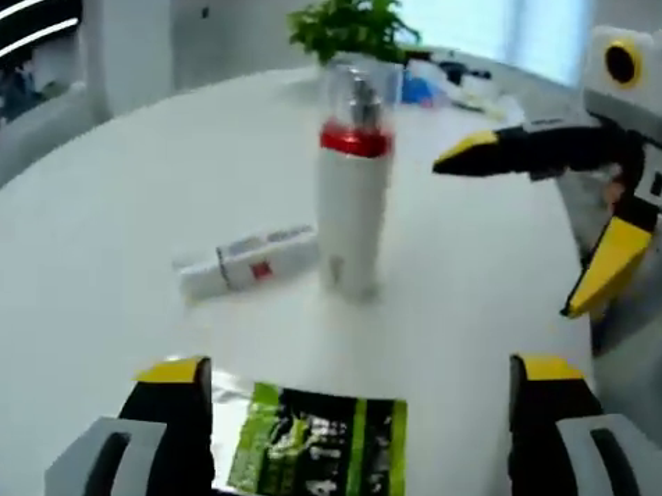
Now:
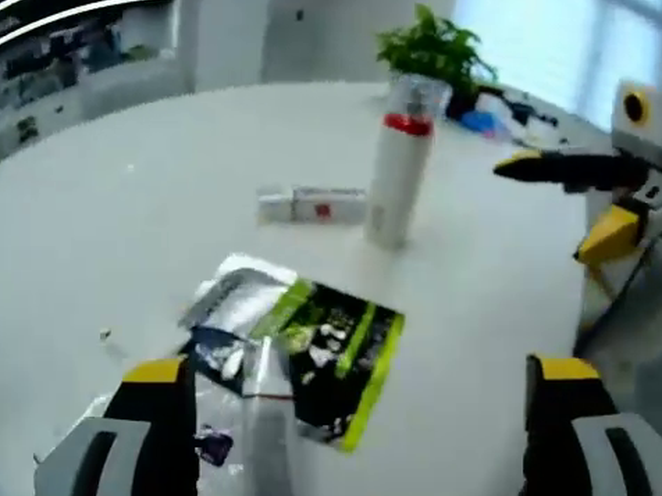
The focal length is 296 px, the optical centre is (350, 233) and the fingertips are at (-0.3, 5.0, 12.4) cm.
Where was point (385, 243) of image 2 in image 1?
[350, 294]
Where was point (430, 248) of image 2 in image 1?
[402, 285]
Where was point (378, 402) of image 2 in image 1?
out of view
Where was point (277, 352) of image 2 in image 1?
out of view
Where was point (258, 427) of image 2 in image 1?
out of view
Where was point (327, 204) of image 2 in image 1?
[265, 261]
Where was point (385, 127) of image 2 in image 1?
[328, 147]
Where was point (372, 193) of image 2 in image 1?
[322, 235]
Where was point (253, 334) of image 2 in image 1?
[231, 481]
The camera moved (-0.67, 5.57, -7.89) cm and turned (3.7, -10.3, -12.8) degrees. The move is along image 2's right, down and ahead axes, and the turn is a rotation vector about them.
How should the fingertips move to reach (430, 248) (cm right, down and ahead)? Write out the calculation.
Same point in image 1: (402, 285)
Lens distortion: small
Without the rotation = (402, 285) rotated by (-3.7, 10.3, 12.8) degrees = (444, 325)
Parallax in y = 325 - 248 = 77 px
Pixels from centre = 325 - 233 = 92 px
Depth = (focal length · move down - pixels from centre · move ahead) / parallax = (296 · 5.57 - 92 · (-7.89)) / 77 = (1648.72 - (-725.88)) / 77 = 2374.6 / 77 = 30.8 cm
Right of the camera ≈ 8.5 cm
Down from the camera ≈ 1.5 cm
Offset = (right, down, depth) - fingertips = (8.5, 1.5, 30.8) - (-0.3, 5.0, 12.4) = (8.8, -3.5, 18.4) cm
Between the fingers? no
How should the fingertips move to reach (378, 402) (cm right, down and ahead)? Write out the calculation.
Same point in image 1: out of view, so can't triangulate
Depth ≈ 16.7 cm
Right of the camera ≈ 1.8 cm
Down from the camera ≈ 10.8 cm
Offset = (right, down, depth) - fingertips = (1.8, 10.8, 16.7) - (-0.3, 5.0, 12.4) = (2.1, 5.8, 4.3) cm
Between the fingers? no
